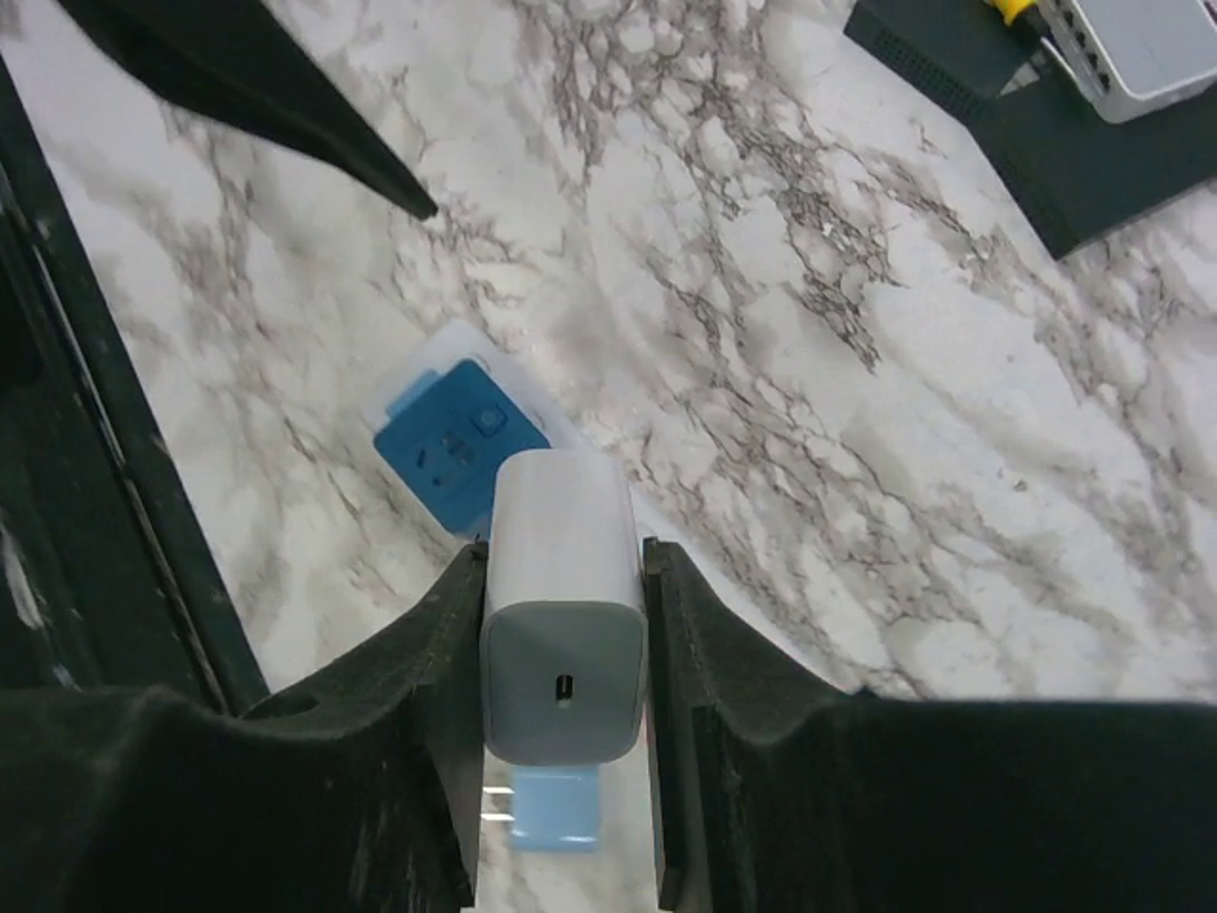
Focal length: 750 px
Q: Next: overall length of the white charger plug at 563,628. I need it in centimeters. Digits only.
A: 5.9
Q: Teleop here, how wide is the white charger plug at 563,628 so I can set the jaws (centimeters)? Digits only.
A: 2.5
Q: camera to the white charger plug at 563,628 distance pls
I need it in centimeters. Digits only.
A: 11.8
